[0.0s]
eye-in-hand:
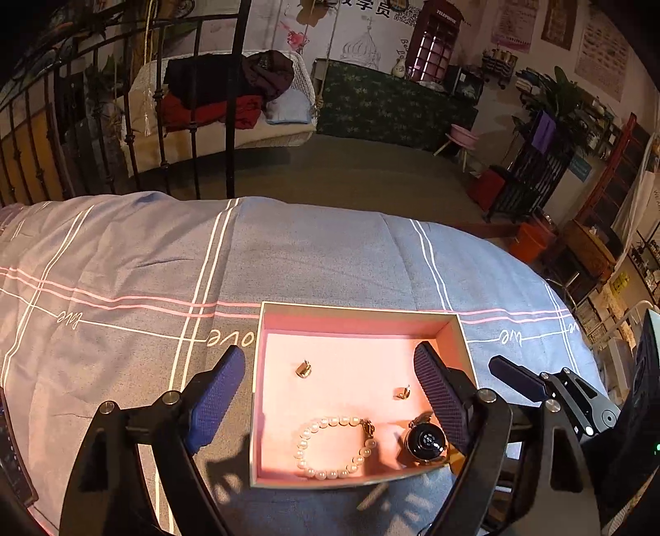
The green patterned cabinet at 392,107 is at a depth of 2004 millimeters.
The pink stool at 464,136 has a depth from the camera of 2065 millimeters.
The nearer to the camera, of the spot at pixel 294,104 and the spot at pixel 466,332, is the spot at pixel 466,332.
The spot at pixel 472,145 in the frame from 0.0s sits 2124 millimeters from the camera.
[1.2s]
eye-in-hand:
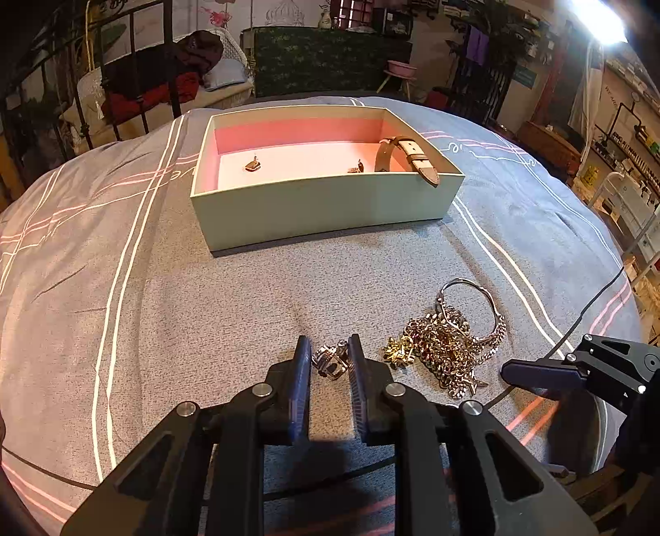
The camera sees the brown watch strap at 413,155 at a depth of 160 millimeters.
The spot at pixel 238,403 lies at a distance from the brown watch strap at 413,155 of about 180 millimeters.
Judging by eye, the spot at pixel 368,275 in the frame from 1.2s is 160 millimeters from the camera.
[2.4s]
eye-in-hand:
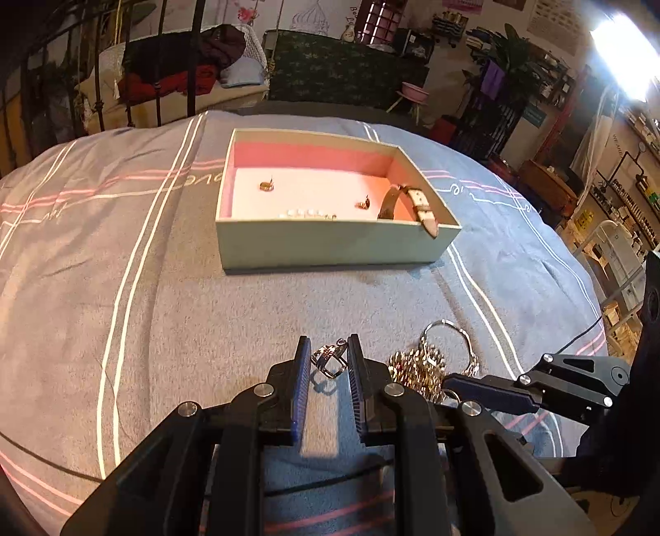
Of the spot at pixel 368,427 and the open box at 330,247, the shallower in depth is the spot at pixel 368,427.
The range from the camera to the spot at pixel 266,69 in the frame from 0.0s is 1133 millimeters.
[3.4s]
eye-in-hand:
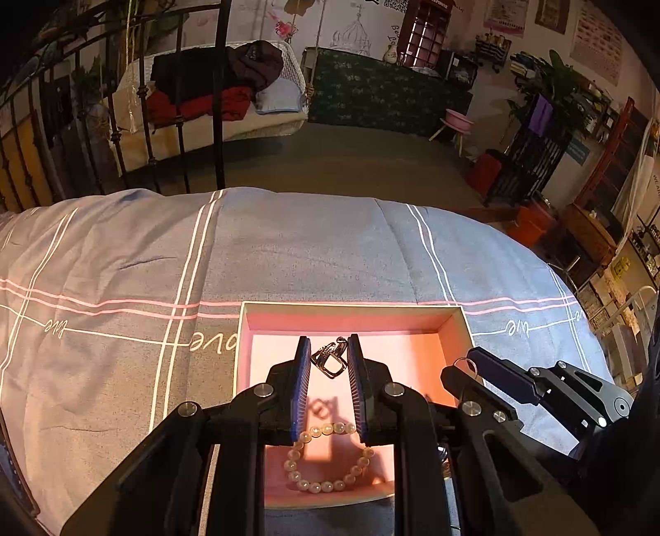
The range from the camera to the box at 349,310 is 205 millimeters.
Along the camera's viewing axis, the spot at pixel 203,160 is 1269 millimeters out.
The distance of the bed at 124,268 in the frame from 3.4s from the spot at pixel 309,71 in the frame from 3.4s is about 2339 millimeters.
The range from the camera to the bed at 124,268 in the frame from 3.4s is 243 millimeters.
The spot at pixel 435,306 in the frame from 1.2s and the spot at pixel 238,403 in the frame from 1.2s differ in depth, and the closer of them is the spot at pixel 238,403 in the frame from 1.2s.
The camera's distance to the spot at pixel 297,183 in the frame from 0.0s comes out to 1434 millimeters.
